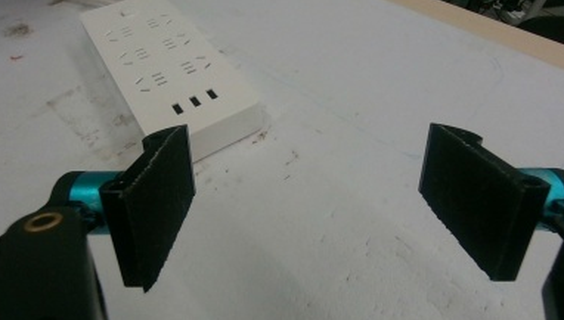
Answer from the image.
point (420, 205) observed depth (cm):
21.5
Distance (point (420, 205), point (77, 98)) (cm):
29.7
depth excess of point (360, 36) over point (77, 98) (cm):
5.5
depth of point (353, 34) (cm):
34.1
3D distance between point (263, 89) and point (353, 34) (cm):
12.7
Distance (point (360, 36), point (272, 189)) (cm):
21.1
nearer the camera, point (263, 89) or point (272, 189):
point (272, 189)
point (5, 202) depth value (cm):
21.9
